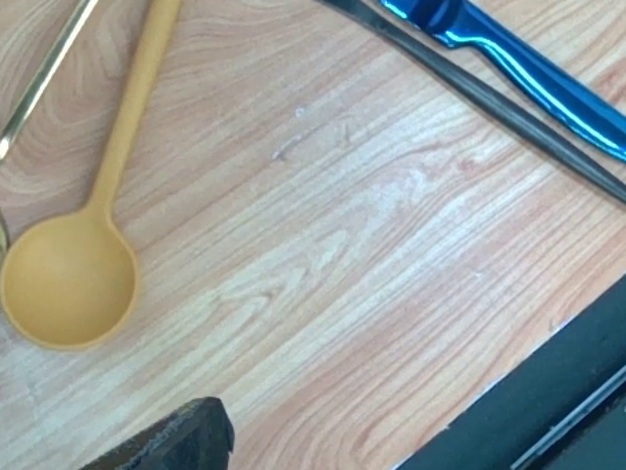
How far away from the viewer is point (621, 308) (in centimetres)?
35.6

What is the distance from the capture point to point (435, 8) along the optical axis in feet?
1.077

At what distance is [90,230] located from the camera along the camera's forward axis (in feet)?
1.006

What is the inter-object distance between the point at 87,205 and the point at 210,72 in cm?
6.1

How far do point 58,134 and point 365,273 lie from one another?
11.2 cm

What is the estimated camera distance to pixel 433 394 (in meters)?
0.333

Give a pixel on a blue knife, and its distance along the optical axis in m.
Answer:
(444, 4), 0.328 m

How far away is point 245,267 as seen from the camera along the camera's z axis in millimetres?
321

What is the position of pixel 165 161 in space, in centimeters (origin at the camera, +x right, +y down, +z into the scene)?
(-4.8, -2.4, 31.6)

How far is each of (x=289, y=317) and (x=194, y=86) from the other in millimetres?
85

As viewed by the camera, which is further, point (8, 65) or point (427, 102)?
point (427, 102)

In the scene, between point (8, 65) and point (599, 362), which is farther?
point (599, 362)

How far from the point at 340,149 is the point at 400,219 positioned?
3.3 cm

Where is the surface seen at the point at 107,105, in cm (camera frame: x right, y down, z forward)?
(-6.6, -4.2, 31.3)

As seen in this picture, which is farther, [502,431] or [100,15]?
[502,431]

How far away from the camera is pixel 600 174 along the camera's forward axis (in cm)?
33.9

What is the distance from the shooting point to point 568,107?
33.8 cm

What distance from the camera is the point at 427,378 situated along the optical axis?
33.3 centimetres
